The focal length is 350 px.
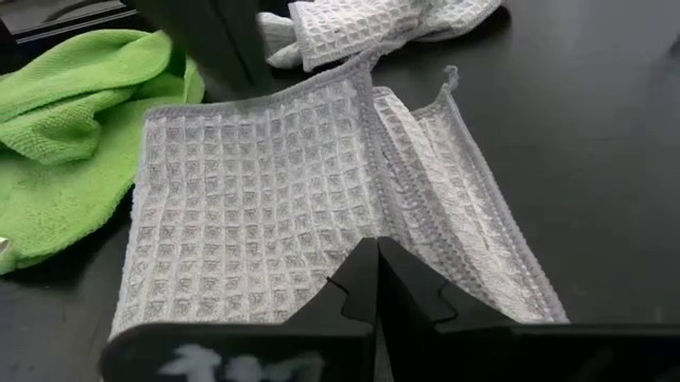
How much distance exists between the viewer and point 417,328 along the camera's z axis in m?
0.07

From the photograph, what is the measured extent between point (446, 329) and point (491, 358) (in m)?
0.01

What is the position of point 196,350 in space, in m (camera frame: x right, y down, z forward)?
(-0.015, 0.016, 0.035)

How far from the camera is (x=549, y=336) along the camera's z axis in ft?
0.11

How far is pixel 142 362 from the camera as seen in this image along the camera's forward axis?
35 millimetres

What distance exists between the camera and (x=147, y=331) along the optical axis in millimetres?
34

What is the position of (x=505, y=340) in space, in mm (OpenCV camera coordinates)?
(18, 16, 37)

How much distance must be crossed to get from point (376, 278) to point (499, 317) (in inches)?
1.04

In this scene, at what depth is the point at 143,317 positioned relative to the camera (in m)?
0.12

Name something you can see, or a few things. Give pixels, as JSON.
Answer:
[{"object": "white waffle-weave microfiber towel", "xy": [308, 202]}, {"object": "black bench", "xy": [595, 159]}]

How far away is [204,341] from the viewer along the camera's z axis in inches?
1.35

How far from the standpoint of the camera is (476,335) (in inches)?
1.72

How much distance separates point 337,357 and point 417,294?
0.121 ft

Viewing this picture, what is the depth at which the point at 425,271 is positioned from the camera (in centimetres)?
7.9
